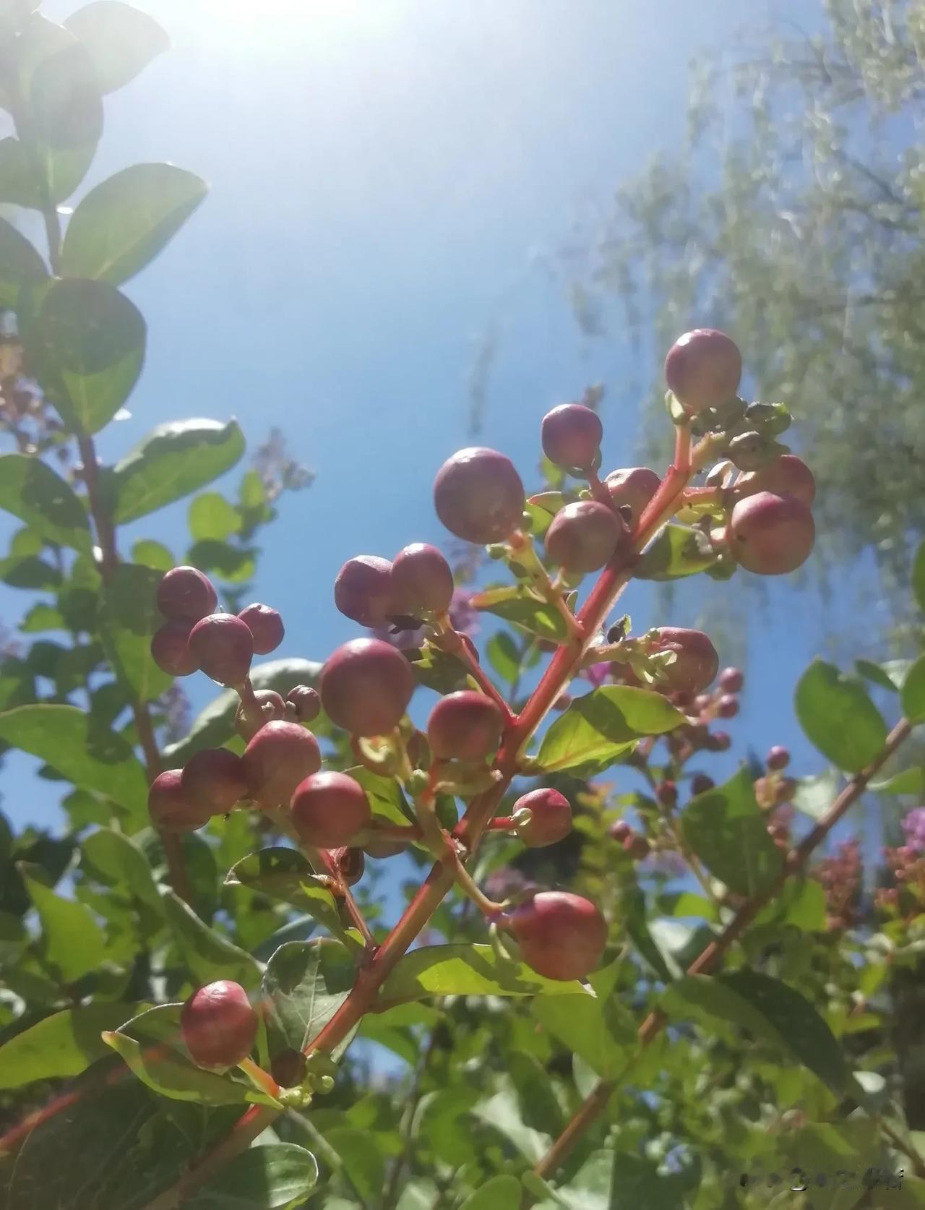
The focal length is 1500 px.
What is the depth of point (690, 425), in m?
0.153
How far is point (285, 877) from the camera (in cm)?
14.8
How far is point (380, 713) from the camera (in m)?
0.137
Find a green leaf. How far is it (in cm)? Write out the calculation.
Location: (467, 974)
Endpoints: (392, 972), (585, 989)
Span in pixels = sqrt((585 - 392)^2 + (989 - 972)^2) = 194 px
Actual span ≈ 1.9 cm
Distance from the camera = focal length * actual span / span in pixels = 1500 * 1.9 / 194 = 14.7 cm
